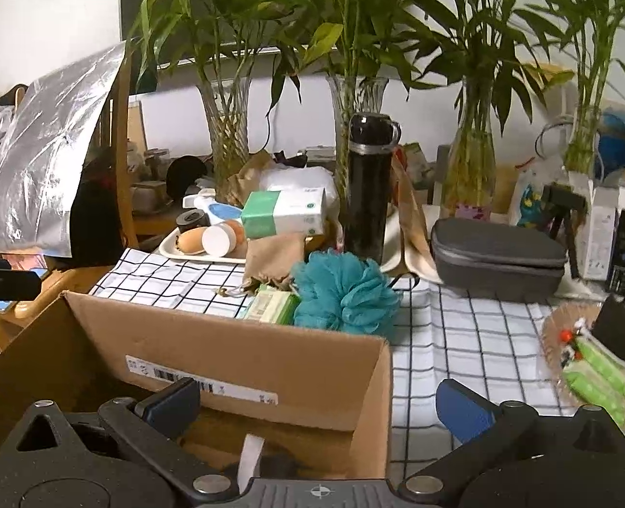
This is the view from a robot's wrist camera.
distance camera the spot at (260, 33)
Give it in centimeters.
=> about 56.6 centimeters
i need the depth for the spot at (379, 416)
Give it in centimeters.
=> about 15.7 centimeters
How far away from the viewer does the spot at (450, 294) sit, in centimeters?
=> about 50.8 centimeters
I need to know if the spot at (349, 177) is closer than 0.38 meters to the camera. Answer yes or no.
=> no
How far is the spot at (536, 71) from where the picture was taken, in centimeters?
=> about 47.0 centimeters
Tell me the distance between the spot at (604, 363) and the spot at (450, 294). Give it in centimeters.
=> about 25.0 centimeters
